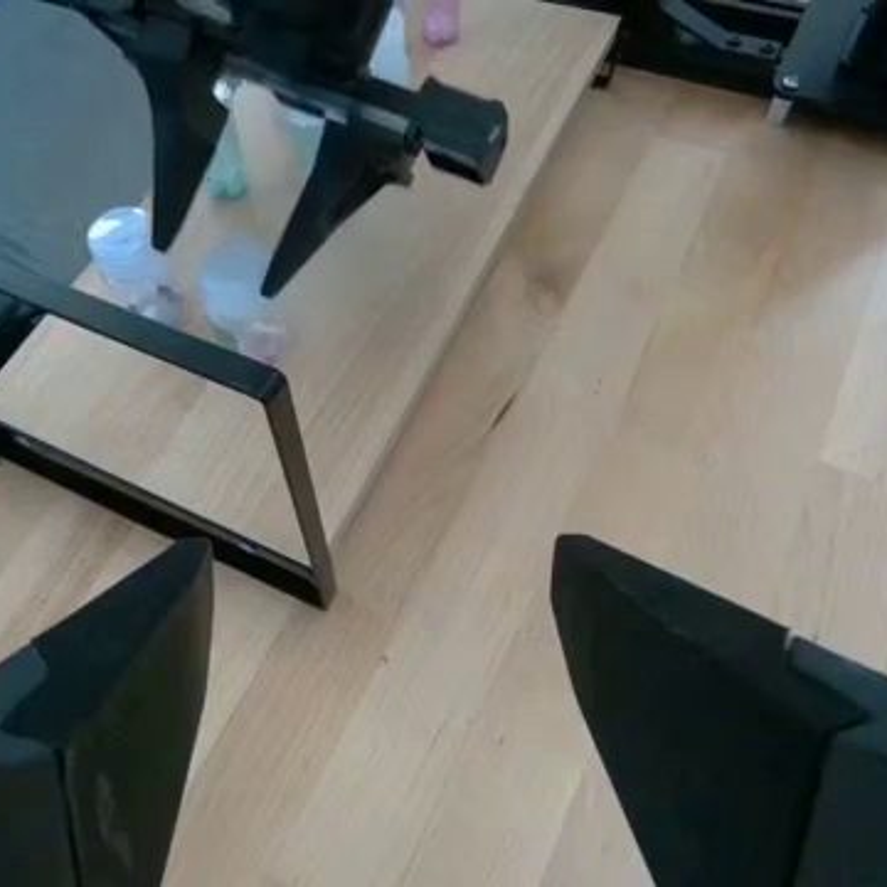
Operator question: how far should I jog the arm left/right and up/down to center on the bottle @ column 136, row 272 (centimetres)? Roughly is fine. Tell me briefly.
10 centimeters to the left and 0 centimeters up.
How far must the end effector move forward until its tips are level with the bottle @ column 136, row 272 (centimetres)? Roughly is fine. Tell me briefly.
Still 27 centimeters.
